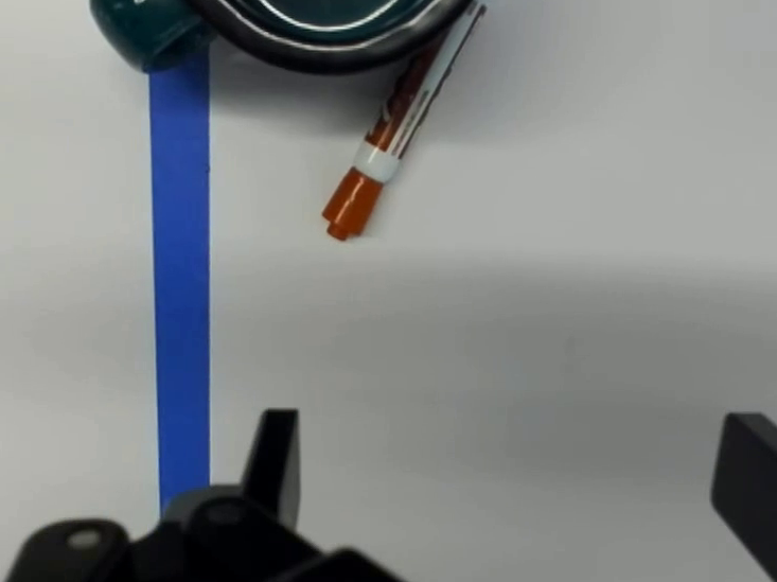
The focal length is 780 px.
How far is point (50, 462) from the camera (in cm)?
36.0
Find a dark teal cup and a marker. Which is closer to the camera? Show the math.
Dark teal cup: pixel (327, 20), depth ~ 22.2 cm
Marker: pixel (417, 91), depth ~ 30.0 cm
Compare the depths: 22.2 < 30.0
Answer: dark teal cup
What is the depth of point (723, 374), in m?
0.358
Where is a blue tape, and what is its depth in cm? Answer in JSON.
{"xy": [180, 118], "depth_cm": 31.2}
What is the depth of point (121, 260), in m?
0.330
